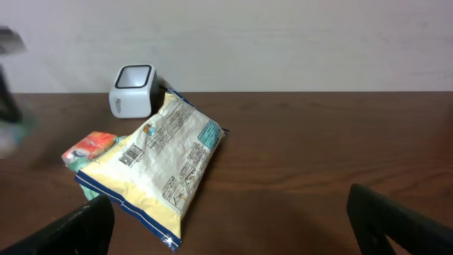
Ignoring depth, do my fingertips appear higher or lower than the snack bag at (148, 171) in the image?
lower
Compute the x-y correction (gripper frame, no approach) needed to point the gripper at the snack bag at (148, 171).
left: 8.6 centimeters, down: 8.2 centimeters
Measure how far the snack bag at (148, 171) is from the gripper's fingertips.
18.6 centimeters
